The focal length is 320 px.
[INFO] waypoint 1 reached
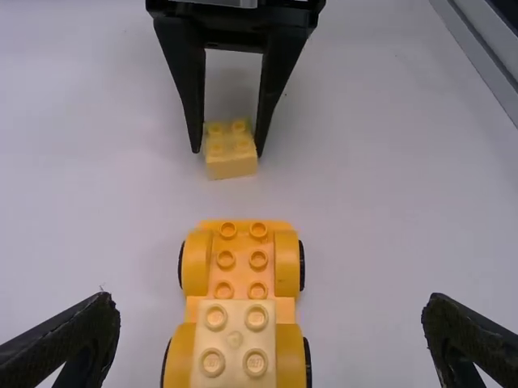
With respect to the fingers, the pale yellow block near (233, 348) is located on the left.
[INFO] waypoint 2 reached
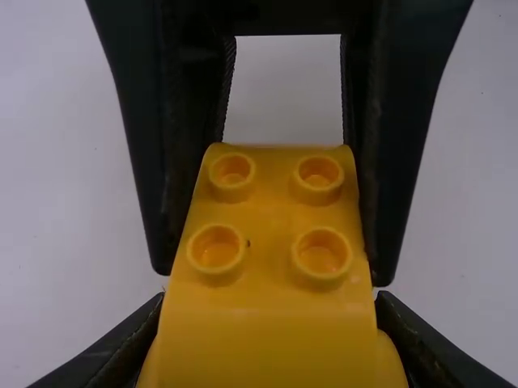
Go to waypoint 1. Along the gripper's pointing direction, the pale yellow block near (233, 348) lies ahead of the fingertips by 12mm.
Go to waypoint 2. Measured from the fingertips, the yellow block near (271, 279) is 44mm away.
